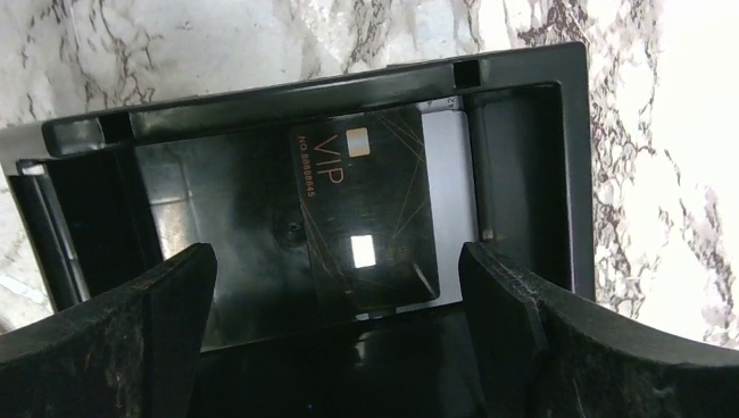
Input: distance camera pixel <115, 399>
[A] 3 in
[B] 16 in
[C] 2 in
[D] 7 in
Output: A
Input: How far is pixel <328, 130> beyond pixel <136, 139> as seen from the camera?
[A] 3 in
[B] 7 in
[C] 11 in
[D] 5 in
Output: A
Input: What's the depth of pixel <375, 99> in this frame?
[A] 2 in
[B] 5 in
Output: B
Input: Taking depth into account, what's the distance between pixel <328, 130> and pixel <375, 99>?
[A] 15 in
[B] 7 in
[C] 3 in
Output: C
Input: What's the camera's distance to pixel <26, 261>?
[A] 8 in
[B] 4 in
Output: A
